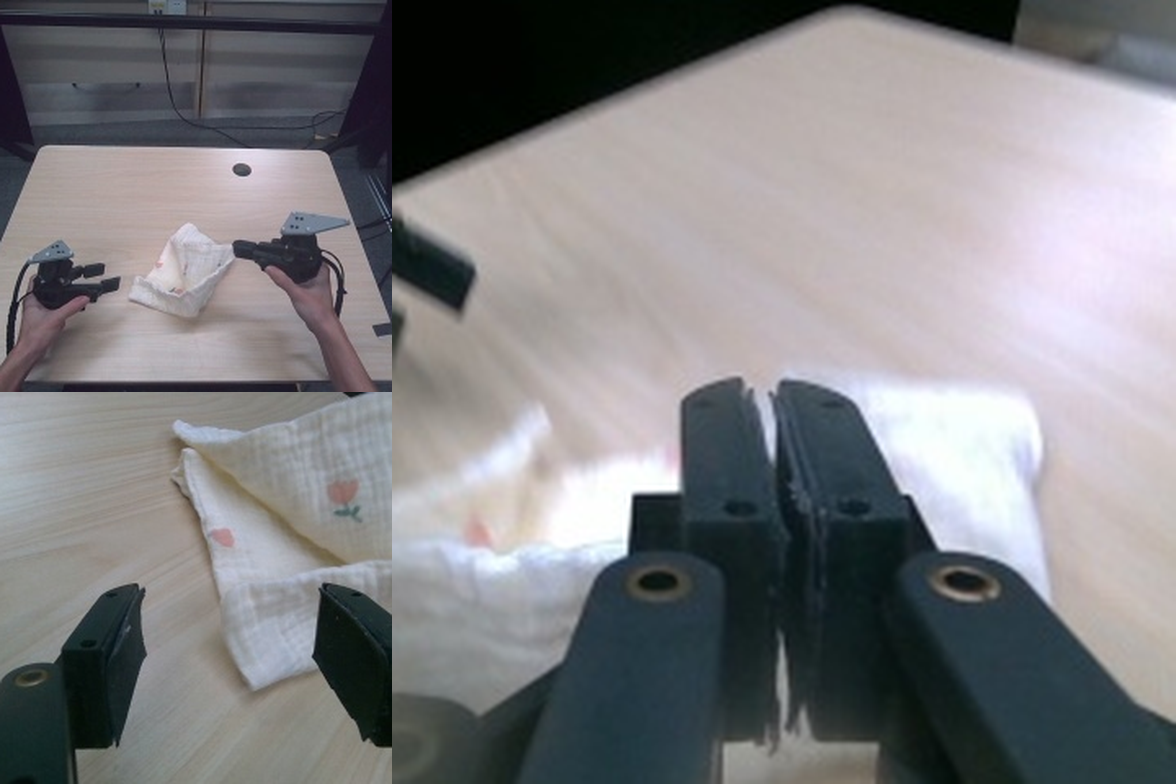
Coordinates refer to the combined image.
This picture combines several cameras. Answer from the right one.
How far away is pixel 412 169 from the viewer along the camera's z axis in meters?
1.071

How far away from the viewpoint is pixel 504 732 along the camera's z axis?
58mm

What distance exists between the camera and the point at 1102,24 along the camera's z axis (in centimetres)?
167.3

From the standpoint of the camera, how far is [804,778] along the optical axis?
8.81 inches

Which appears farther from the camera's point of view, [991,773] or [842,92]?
[842,92]

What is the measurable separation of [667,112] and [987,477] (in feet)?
1.270

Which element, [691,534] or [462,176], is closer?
[691,534]

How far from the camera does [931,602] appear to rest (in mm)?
69

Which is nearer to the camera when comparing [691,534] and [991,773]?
[991,773]

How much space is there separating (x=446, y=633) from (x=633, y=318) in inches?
7.03

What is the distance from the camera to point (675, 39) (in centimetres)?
113.3

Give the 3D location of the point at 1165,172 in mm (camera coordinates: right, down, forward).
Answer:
(189, -109, 437)

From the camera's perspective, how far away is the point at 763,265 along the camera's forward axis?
41.4 centimetres

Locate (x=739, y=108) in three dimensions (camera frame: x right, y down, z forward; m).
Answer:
(-0.031, -0.191, 0.559)

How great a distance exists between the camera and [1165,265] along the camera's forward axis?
14.96 inches

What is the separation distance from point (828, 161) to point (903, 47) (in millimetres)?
171

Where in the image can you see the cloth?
[511, 530]

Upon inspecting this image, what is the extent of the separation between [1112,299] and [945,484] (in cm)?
13.5
